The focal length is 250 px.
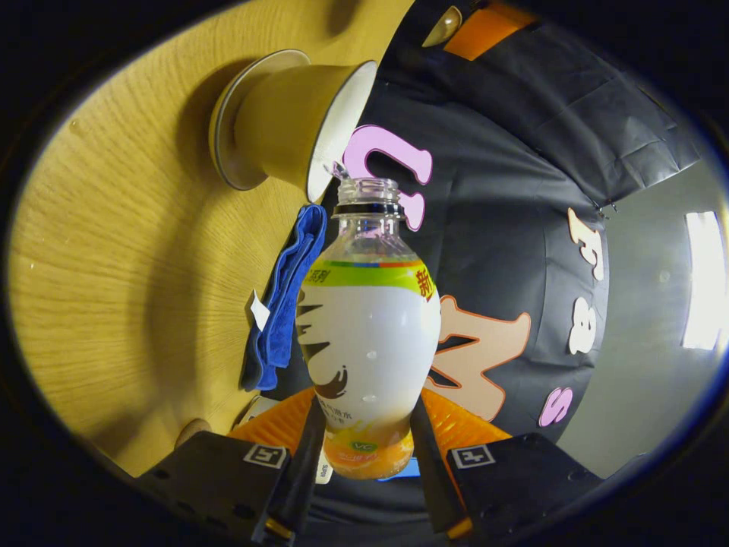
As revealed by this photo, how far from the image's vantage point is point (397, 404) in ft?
0.29

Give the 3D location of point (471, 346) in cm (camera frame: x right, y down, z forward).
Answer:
(26.6, 20.7, 54.7)

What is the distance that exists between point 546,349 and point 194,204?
2.931 feet

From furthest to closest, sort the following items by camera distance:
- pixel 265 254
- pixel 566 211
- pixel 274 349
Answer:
pixel 566 211, pixel 274 349, pixel 265 254

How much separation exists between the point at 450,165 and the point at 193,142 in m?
0.80

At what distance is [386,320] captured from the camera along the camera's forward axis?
78mm

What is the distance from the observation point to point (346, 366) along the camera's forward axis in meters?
0.08

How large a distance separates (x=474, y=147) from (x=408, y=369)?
3.046ft

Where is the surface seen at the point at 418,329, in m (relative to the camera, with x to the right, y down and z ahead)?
(0.019, 0.022, 0.082)

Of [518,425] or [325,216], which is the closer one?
[325,216]

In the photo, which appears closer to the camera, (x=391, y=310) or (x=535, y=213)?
(x=391, y=310)

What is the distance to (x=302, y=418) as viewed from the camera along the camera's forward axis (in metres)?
0.09

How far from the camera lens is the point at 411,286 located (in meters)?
0.08

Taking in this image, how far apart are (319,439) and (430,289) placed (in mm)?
88

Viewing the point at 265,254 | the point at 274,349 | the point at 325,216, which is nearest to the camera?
the point at 265,254

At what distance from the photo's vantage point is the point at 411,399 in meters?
0.09

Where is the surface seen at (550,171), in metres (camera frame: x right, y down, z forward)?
(0.817, -0.524, 0.763)

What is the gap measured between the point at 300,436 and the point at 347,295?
0.07 m

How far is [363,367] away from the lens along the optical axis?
80 mm

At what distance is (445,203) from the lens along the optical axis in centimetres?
68.3

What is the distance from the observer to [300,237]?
1.258 feet

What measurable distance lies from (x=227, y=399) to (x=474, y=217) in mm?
782

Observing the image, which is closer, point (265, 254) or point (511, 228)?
point (265, 254)
